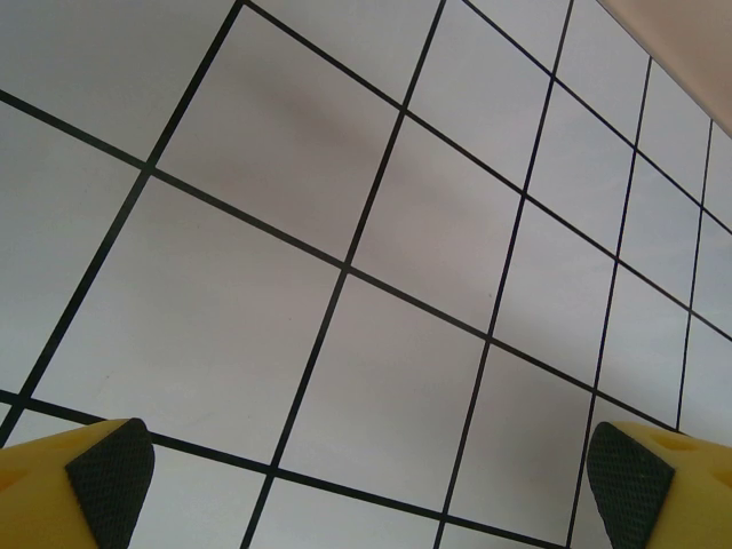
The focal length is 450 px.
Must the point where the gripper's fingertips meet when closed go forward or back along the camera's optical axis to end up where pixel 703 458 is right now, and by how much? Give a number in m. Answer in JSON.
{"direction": "back", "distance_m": 0.019}

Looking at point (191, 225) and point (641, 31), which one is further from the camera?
point (641, 31)

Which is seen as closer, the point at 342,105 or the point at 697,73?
the point at 342,105

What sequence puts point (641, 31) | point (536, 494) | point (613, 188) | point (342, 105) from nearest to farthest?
point (342, 105)
point (536, 494)
point (613, 188)
point (641, 31)

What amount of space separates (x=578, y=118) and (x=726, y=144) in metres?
0.220

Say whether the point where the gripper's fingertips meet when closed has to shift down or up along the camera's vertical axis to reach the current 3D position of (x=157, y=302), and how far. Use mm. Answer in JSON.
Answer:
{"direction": "up", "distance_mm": 24}

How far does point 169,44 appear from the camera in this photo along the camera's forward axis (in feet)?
0.658

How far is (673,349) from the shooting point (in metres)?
0.352

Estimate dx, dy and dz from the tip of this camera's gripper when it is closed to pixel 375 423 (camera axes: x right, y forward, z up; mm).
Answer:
(5, 131, -39)

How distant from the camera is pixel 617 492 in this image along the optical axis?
85 mm

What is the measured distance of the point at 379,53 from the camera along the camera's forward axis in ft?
0.833

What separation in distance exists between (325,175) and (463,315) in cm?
11.0

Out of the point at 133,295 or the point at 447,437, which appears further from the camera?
the point at 447,437

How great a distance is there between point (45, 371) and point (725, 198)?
535 millimetres

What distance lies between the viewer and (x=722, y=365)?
1.258 ft

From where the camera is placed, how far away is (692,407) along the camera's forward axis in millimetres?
355

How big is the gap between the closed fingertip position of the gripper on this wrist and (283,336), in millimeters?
121

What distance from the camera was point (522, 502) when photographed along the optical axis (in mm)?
263

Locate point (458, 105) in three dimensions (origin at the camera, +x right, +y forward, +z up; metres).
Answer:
(0.058, 0.277, 0.105)

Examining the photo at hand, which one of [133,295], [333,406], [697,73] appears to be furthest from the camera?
[697,73]

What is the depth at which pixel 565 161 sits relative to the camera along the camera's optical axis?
31.8 centimetres

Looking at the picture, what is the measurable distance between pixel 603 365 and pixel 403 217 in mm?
183

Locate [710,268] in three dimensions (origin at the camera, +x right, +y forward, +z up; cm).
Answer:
(30.5, 39.4, 0.8)

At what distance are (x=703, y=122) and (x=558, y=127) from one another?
20.9 cm

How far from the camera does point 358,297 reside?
0.752 ft

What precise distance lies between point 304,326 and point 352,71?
5.51 inches

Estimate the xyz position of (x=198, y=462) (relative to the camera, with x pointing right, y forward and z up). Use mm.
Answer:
(-68, 185, -77)
